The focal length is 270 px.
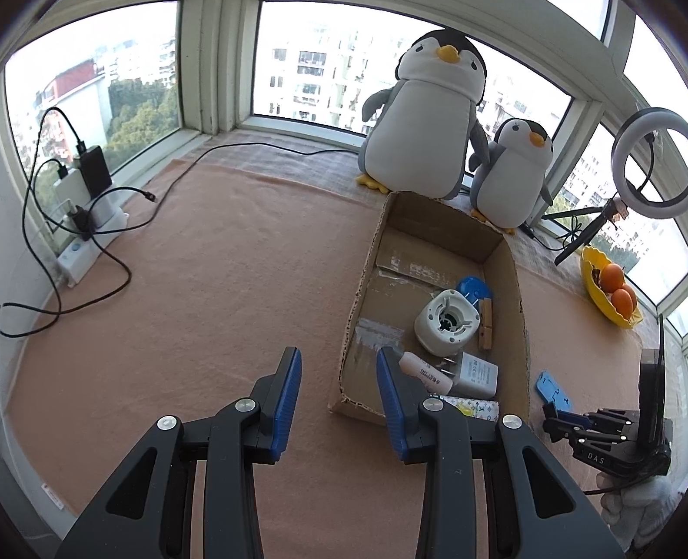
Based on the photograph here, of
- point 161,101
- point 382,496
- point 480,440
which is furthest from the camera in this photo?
point 161,101

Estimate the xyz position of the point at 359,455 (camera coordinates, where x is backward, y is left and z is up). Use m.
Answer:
(-0.185, -0.013, -0.144)

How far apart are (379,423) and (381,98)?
432mm

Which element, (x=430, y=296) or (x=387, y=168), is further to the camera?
(x=387, y=168)

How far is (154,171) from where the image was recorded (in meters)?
0.355

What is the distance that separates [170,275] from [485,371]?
13.43 inches

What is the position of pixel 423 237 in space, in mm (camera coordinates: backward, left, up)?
(-350, -107, 57)

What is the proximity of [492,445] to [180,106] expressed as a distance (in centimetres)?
65.0

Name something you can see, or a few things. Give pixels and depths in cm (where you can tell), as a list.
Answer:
- wooden clothespin (486, 322): 26.4 cm
- blue phone stand (553, 387): 24.5 cm
- white round appliance (447, 322): 24.3 cm
- tripod (649, 161)
- yellow fruit bowl (602, 297)
- small bottle (425, 372)

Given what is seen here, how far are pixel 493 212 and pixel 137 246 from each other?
554 mm

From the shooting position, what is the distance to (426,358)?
24.5 cm

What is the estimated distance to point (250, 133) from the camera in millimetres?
484

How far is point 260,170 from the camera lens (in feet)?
1.313

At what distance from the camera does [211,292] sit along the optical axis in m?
0.251

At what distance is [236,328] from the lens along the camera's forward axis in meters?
0.234

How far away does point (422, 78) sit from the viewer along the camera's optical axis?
0.288 metres

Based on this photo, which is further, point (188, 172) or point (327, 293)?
point (188, 172)

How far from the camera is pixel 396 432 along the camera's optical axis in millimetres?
74
